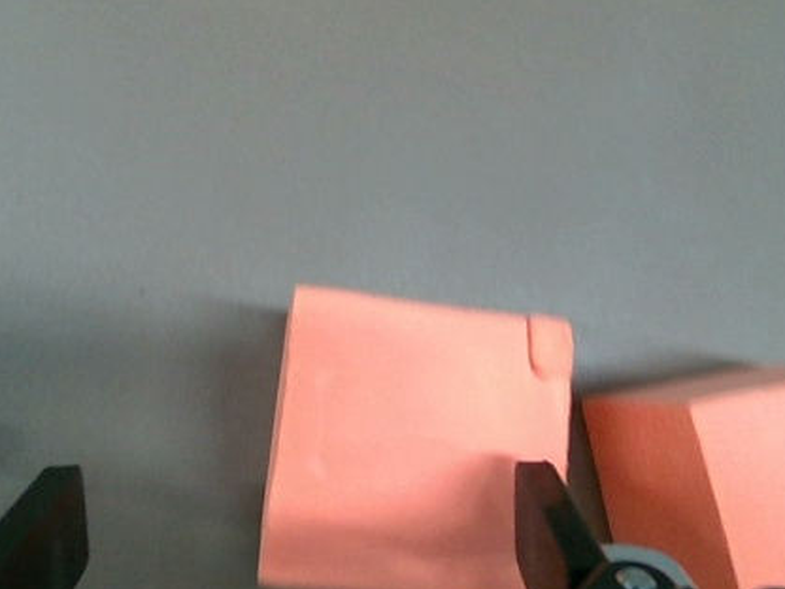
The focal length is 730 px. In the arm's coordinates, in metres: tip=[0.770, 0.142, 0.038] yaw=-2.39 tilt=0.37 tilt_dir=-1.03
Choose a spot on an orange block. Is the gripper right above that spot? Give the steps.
Orange block: at (414, 404)
Going straight down, the gripper lands at: (301, 476)
Offset right in the image ≈ 0.024 m
Offset up in the image ≈ 0.015 m
Image right, in the arm's axes = (cos(yaw), sin(yaw)) = (cos(-2.39), sin(-2.39)) = (-0.731, -0.683)
Image up, in the arm's axes = (-sin(yaw), cos(yaw)) = (0.683, -0.731)
Move = offset right · image right + offset up · image up = 0.024 · (-0.731, -0.683) + 0.015 · (0.683, -0.731) = (-0.007, -0.027) m
Target = tip + move = (0.770, 0.142) + (-0.007, -0.027) = (0.763, 0.115) m
Distance to move = √((-0.007)² + (-0.027)²) = 0.028 m
Lined up (within 0.02 m)? 0.028 ≥ 0.02, so no
